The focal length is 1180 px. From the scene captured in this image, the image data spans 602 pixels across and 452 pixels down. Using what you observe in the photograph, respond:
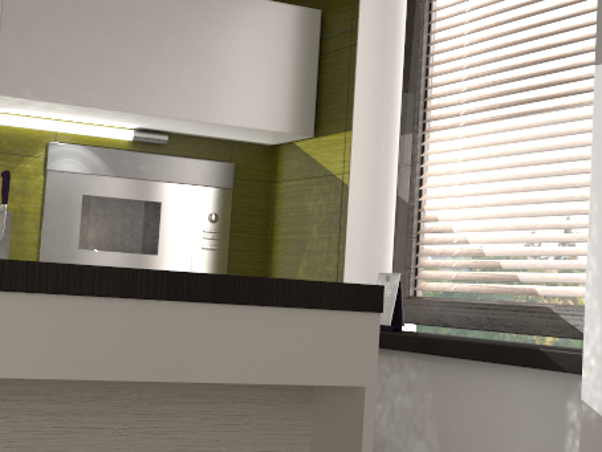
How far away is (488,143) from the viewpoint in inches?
133

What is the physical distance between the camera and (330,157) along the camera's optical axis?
3.82 metres

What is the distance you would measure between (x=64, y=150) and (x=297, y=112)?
2.54 ft

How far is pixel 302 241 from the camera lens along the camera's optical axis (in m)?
3.94

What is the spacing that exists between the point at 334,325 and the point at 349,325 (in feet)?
0.10

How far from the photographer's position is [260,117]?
12.5 feet

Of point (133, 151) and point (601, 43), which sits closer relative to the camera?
point (601, 43)

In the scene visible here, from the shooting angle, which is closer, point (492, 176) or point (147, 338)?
point (147, 338)

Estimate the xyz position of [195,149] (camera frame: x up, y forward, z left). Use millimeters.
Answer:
(267, 4065, 365)

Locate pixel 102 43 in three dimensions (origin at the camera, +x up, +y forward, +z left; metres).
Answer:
(0.56, 3.57, 0.60)

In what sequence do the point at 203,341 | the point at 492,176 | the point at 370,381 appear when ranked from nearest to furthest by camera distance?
the point at 203,341, the point at 370,381, the point at 492,176

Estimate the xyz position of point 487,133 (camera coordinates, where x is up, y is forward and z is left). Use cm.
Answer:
(27, 339, -54)

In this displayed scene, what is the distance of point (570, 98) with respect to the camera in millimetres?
11713

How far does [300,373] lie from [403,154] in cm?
164

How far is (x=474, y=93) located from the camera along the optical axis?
11.9m

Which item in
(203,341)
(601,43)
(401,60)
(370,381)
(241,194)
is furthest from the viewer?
(241,194)

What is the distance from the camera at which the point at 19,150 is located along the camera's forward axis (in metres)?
3.78

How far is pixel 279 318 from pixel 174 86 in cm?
166

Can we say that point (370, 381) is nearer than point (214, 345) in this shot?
No

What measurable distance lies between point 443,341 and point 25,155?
5.07 ft

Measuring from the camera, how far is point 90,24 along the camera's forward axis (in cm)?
356

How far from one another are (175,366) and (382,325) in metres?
1.44

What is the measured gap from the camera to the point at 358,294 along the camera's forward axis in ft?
7.38
